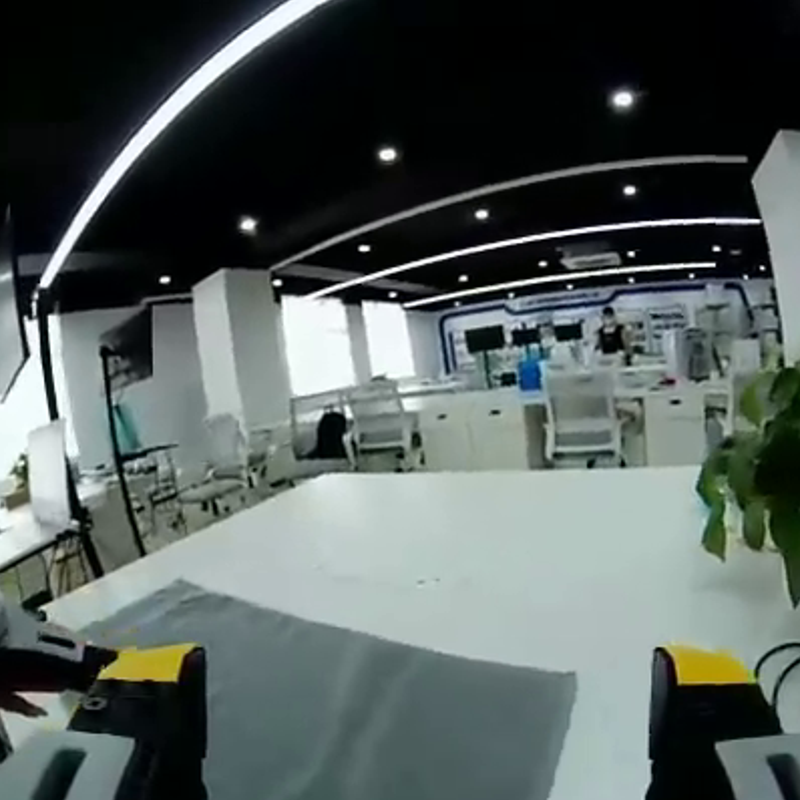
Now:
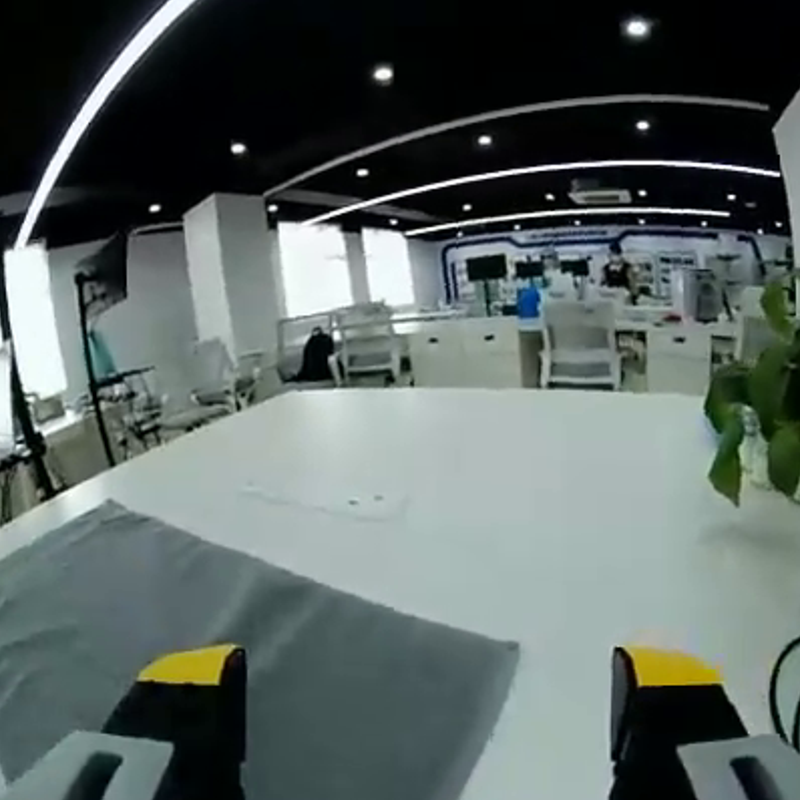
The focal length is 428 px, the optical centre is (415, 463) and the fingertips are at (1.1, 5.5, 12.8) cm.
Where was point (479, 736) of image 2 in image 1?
[553, 750]
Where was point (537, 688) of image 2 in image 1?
[592, 711]
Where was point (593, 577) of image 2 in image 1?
[620, 625]
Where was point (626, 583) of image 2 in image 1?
[643, 627]
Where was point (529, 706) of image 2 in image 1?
[587, 728]
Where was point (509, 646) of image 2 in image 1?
[568, 675]
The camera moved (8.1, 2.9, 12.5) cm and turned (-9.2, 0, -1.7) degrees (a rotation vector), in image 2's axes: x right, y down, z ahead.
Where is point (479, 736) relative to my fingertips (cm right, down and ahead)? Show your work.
Same point in image 1: (553, 750)
Lens distortion: too large to triangulate
Depth ≈ 20.9 cm
Right of the camera ≈ 3.7 cm
Down from the camera ≈ 15.9 cm
Offset = (right, down, depth) - fingertips = (3.7, 15.9, 20.9) - (1.1, 5.5, 12.8) = (2.6, 10.4, 8.1) cm
Would closing now pinch that exact spot? no
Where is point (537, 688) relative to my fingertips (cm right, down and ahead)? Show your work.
Same point in image 1: (592, 711)
Lens distortion: too large to triangulate
Depth ≈ 23.5 cm
Right of the camera ≈ 7.7 cm
Down from the camera ≈ 14.3 cm
Offset = (right, down, depth) - fingertips = (7.7, 14.3, 23.5) - (1.1, 5.5, 12.8) = (6.6, 8.8, 10.7) cm
Would closing now pinch that exact spot? no
